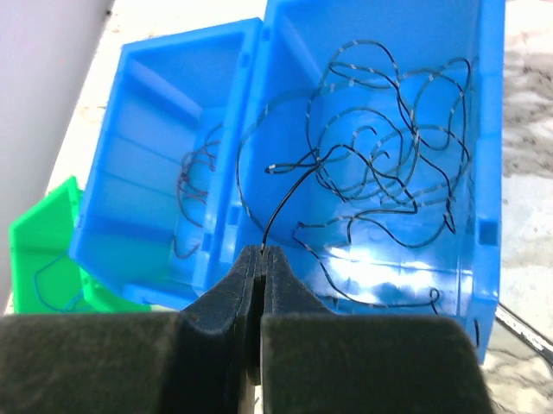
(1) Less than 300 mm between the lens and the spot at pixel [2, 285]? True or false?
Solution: False
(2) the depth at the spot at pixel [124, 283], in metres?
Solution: Roughly 0.331 m.
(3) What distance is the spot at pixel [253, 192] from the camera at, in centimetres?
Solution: Around 22.9 cm.
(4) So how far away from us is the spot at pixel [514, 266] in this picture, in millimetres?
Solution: I'd say 244 mm.
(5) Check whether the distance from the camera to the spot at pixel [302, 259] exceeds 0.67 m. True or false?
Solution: False
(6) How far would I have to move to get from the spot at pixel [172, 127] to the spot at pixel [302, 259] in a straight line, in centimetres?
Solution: Best guess: 20.4 cm.
